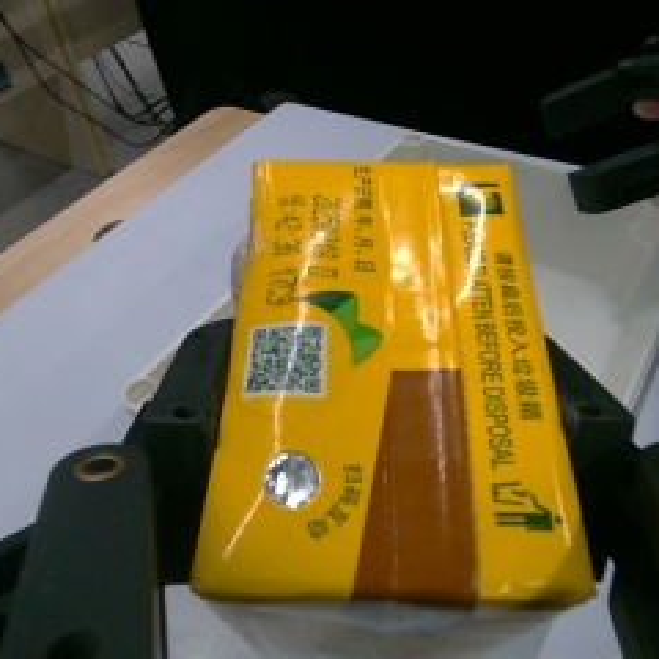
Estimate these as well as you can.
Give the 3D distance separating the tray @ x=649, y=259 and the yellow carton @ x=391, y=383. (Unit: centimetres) approximately 35.1 cm
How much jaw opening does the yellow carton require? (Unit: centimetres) approximately 4.2 cm
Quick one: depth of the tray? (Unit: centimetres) approximately 36.0 cm
